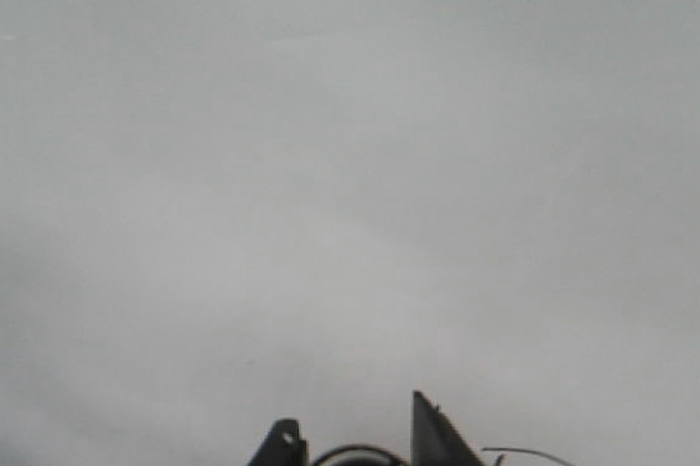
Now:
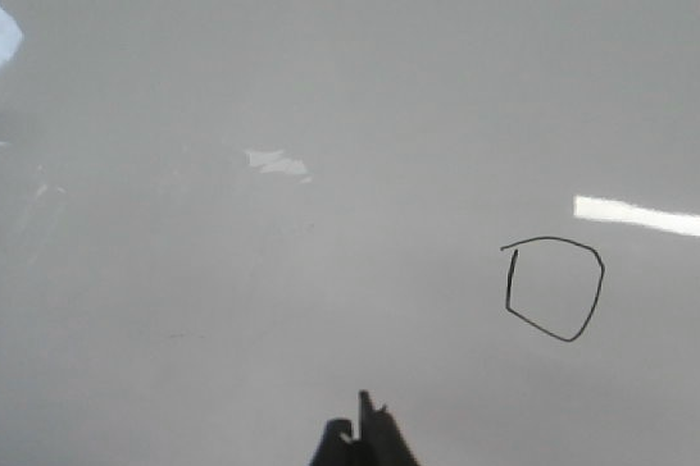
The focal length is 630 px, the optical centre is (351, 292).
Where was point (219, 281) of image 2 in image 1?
[147, 396]
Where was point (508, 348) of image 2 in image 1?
out of view
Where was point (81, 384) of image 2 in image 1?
[18, 452]
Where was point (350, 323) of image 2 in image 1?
out of view
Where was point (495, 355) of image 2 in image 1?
out of view
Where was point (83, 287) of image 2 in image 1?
out of view
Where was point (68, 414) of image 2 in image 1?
out of view
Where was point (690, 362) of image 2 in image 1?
out of view
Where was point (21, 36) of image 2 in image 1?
out of view
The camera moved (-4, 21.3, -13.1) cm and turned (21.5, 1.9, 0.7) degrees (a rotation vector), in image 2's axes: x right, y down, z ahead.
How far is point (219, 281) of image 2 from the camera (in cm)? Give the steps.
Match in image 1: (147, 396)
Lens distortion: small
With the camera's turn undone = (147, 396) rotated by (-21.5, -1.9, -0.7) degrees = (94, 675)
Shift in y = 675 - 281 = 394 px
Pixels from centre = 675 - 292 = 383 px
Depth = (focal length · move down - pixels from centre · move ahead) / shift = (630 · 21.3 - 383 · (-13.1)) / 394 = (13419 - (-5017.3)) / 394 = 18436.3 / 394 = 46.8 cm
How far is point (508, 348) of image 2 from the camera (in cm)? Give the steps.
Match in image 1: out of view, so can't triangulate
Depth ≈ 38.9 cm
